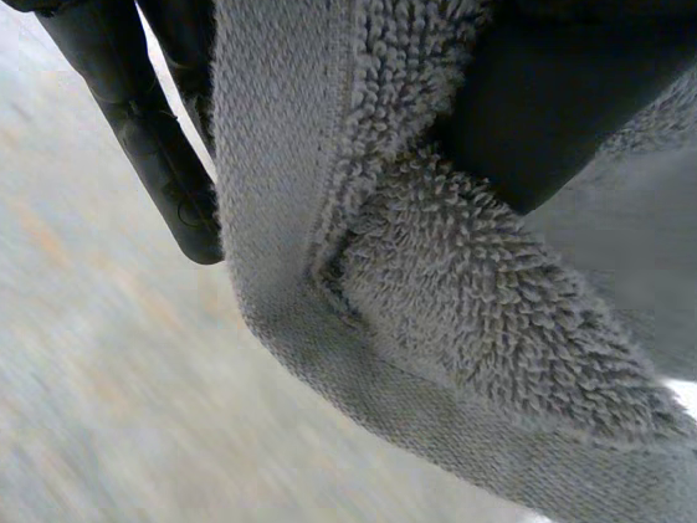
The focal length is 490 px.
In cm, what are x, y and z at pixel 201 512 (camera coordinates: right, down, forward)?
(-15.3, 26.1, 50.4)

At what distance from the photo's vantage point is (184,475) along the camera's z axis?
1.673 feet

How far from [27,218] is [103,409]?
0.240 m

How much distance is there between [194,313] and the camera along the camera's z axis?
54.0 centimetres

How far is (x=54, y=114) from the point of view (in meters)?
0.579

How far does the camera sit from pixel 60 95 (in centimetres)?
58.3

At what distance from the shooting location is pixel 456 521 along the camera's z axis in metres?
0.508

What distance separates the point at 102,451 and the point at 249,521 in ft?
0.566

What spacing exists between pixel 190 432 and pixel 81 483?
124 mm

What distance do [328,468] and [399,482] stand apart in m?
0.075

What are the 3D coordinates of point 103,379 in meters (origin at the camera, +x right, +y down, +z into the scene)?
(-0.267, 0.129, 0.525)

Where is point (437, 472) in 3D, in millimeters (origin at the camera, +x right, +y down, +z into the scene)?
(94, 222, 516)

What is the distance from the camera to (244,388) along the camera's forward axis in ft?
1.728

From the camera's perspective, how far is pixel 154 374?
1.730 feet

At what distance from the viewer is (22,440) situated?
0.513 m

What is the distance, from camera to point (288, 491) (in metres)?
0.509

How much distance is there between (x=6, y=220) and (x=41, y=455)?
26.8cm

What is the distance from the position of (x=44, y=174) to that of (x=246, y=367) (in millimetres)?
334
